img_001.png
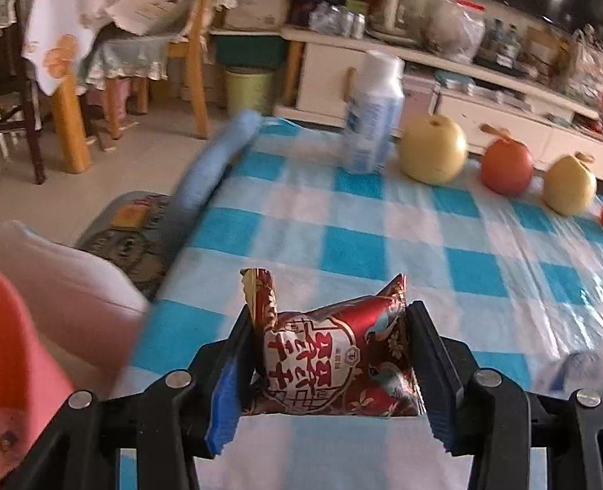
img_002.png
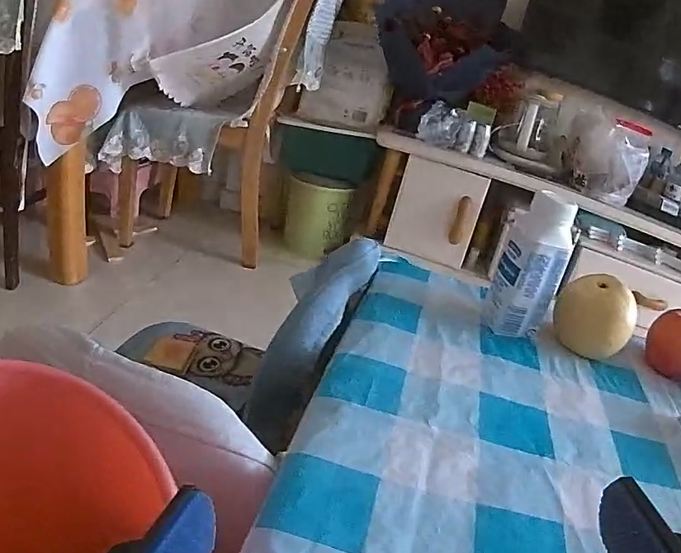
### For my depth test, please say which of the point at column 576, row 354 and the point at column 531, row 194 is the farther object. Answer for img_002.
That would be the point at column 531, row 194.

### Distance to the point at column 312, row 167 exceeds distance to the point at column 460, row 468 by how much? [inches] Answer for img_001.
It's 8.9 in deeper.

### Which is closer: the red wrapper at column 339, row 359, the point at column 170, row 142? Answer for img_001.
Closer: the red wrapper at column 339, row 359

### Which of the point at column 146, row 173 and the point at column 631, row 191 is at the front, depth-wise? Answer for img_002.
The point at column 631, row 191 is nearer the lens.

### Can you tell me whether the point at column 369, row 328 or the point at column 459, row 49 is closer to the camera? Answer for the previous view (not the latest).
the point at column 369, row 328

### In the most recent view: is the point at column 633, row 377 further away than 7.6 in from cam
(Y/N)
Y

